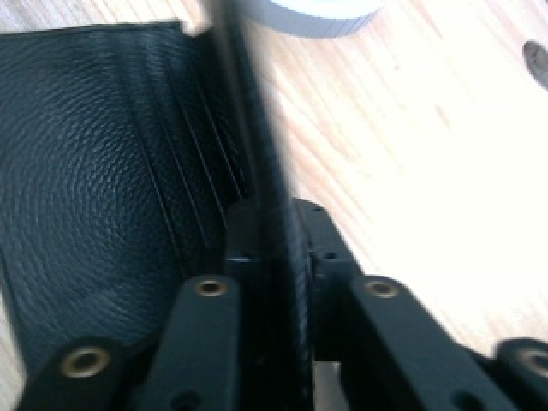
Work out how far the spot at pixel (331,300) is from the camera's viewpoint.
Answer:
77 mm
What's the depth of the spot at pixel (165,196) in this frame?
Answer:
129 mm
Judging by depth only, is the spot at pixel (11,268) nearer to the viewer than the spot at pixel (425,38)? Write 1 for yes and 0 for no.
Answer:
1
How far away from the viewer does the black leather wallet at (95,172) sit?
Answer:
116 mm
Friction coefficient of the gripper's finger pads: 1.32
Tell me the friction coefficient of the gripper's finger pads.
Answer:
It is 1.32.
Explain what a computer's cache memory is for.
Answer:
Cache memory keeps frequently used data close to the processor so it can be accessed faster.
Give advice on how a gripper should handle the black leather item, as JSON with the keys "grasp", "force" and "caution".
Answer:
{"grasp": "pinch one leather panel between the fingers", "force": "gentle but firm", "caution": "avoid creasing or scratching the leather"}
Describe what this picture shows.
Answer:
A close-up from a gripper's camera shows a black leather wallet by dark gripper fingers over a light wood-grain surface, with part of a white round object at the top edge.
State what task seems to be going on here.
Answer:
The gripper seems to be grasping or moving a black leather wallet.
